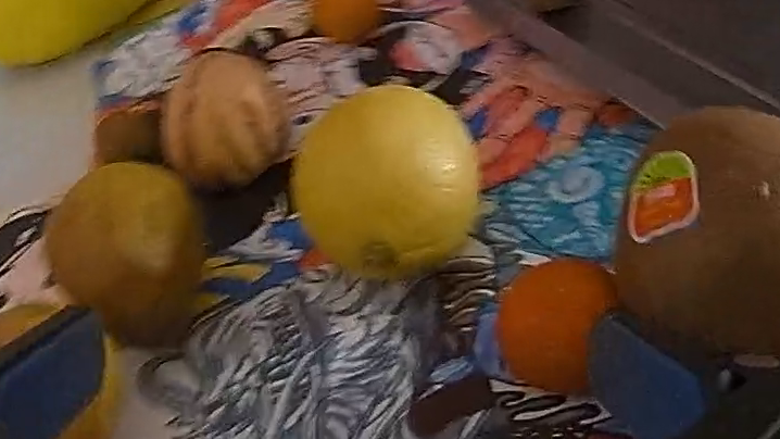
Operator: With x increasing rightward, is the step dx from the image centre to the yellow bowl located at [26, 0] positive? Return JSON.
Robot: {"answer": "no"}
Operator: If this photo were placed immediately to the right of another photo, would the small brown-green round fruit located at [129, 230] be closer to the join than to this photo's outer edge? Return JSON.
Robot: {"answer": "yes"}
